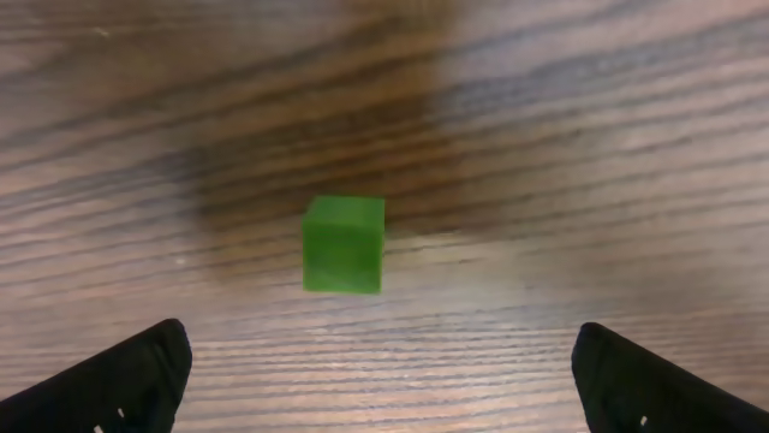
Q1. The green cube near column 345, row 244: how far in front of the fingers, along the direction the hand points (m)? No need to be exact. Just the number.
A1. 0.03

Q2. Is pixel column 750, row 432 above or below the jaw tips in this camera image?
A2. Below.

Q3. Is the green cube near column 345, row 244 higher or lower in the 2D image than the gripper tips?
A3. Higher.

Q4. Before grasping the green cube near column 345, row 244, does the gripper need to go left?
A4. Yes.

